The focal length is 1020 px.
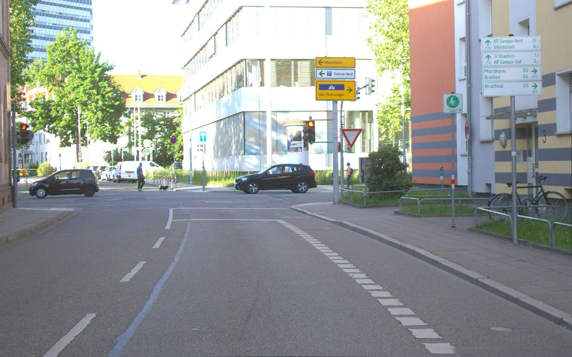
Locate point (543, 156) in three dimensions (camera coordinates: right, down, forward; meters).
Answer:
(6.38, -0.45, 25.14)

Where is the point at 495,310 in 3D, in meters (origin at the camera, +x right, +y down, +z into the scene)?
(2.21, 1.41, 10.67)

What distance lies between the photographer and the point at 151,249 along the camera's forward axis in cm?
1894

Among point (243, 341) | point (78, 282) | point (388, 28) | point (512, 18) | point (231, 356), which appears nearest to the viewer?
point (231, 356)

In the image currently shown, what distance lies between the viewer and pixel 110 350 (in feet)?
27.5

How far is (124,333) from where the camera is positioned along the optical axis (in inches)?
359

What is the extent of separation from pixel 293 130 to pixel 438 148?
107 feet

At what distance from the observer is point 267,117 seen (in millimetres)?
73179

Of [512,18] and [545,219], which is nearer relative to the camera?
[545,219]

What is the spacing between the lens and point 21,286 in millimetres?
13554

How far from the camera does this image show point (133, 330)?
30.6 ft

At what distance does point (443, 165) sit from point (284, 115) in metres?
33.5

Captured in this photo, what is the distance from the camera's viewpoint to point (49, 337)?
29.9 ft

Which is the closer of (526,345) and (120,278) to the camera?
(526,345)

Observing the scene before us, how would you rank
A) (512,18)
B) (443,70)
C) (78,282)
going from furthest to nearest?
(443,70)
(512,18)
(78,282)

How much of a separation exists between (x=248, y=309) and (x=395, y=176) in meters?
24.8

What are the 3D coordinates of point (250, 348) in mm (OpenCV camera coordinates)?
(-275, 1425, 8407)

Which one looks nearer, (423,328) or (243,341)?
(243,341)

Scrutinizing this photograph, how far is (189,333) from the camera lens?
906cm

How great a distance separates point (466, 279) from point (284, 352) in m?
6.03

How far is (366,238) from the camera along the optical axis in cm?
2138

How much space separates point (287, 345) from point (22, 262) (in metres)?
10.1

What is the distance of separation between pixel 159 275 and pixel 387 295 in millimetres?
3700
